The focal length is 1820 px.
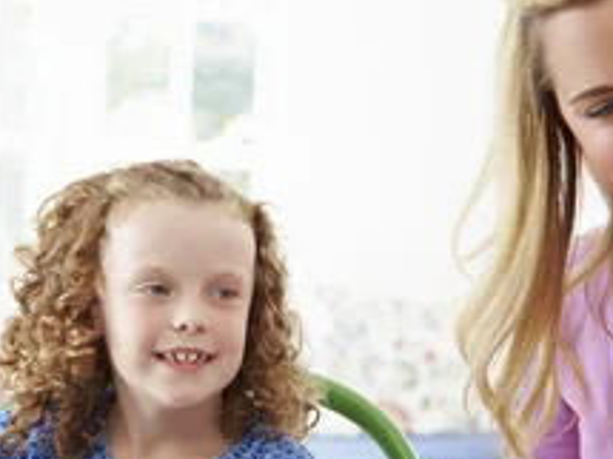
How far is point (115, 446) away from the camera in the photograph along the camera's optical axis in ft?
7.67

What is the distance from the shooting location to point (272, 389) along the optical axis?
2347 mm

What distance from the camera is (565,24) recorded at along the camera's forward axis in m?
2.06

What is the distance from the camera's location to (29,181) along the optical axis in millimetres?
5809

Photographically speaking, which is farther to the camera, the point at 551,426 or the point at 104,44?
the point at 104,44

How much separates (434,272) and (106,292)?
13.4ft

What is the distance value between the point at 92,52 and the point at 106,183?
358cm

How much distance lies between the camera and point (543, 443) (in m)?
2.22

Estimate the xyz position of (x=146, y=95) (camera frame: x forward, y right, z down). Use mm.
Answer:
(6173, -542, -455)

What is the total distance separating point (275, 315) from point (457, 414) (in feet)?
11.1

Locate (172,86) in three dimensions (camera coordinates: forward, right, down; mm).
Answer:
(6238, -460, -489)

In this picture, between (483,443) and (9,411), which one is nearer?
(9,411)

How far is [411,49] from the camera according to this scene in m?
6.29

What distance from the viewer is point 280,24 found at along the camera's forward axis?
21.0 feet

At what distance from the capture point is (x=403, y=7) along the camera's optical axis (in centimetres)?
629

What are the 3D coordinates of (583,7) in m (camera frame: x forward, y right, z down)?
(2.04, 0.31, -0.25)

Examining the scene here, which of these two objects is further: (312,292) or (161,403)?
(312,292)

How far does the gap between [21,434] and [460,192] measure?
4160 millimetres

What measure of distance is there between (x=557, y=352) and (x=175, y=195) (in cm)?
52

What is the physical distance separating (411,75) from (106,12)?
3.55ft

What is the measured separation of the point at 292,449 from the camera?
2.31m
